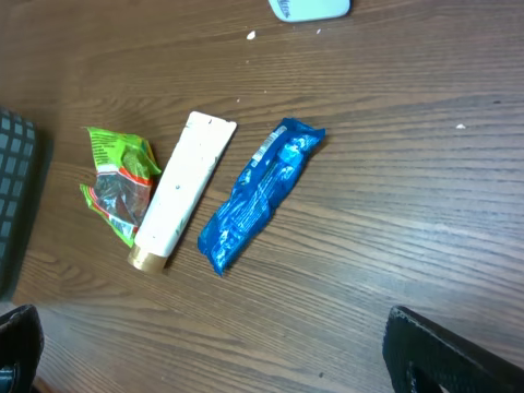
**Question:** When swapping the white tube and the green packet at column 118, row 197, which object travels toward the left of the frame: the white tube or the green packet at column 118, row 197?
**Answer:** The white tube

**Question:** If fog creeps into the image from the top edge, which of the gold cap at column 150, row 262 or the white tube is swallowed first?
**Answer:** The white tube

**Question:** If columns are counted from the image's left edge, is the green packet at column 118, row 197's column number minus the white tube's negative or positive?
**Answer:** Negative

